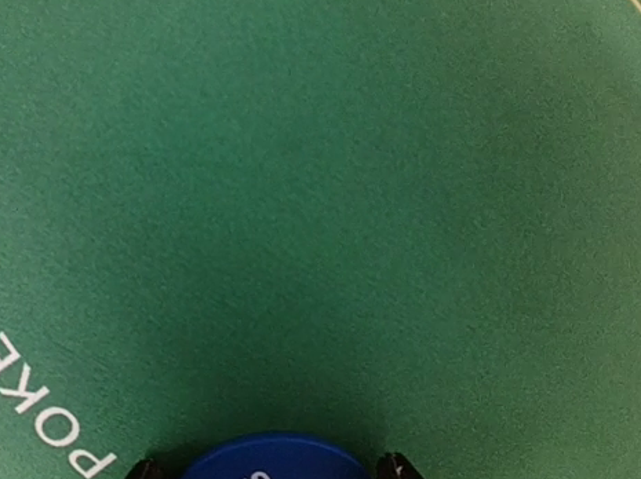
Q: How far does the camera sit from the spot at (323, 310), in cm? A rough figure will do.
A: 9 cm.
Q: Looking at this photo, what's the depth of the spot at (141, 25), in cm? A rough figure will do.
A: 8 cm.
Q: Say the depth of the spot at (225, 373). Give it in cm. A rough figure will do.
A: Roughly 9 cm from the viewpoint.
